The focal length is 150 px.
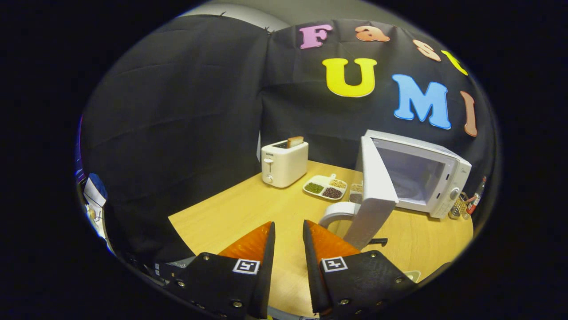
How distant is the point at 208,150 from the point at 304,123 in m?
0.568

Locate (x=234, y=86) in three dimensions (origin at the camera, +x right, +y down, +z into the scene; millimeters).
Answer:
(-306, -514, 669)

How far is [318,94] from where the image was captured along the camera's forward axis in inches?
28.25

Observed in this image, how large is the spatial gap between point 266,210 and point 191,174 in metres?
0.486

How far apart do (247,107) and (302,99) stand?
0.340m

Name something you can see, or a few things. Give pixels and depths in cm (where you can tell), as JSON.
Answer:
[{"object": "toaster", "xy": [284, 163], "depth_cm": 48.6}, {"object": "microwave door", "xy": [372, 190], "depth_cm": 10.4}, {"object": "food tray", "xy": [326, 186], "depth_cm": 54.2}, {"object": "white cup", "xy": [337, 212]}, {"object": "table", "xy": [249, 209], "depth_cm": 40.1}]

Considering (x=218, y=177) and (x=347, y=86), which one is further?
(x=218, y=177)

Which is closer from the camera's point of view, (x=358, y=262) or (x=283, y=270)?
(x=358, y=262)

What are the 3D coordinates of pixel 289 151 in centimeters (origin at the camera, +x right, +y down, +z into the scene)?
(0.7, -5.6, 48.8)

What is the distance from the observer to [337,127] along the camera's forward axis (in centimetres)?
73.4

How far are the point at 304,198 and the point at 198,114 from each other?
0.645 m

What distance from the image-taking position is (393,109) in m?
0.538

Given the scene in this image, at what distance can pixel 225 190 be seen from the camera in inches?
19.45

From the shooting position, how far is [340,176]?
25.53 inches

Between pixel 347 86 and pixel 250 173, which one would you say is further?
pixel 250 173

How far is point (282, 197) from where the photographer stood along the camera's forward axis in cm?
47.9

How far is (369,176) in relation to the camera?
0.428 ft

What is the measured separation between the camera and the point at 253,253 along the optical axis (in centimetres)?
8.2
